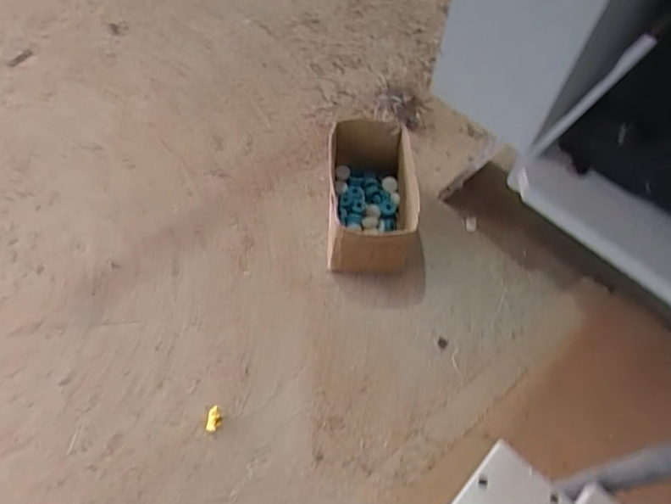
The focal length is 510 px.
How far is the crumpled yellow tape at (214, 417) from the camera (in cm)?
89.1
